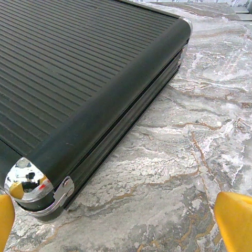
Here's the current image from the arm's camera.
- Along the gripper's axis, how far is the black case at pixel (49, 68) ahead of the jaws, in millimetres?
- Around 74 millimetres to go.
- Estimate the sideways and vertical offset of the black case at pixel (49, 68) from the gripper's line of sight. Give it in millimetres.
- The move is 44 millimetres left and 48 millimetres up.
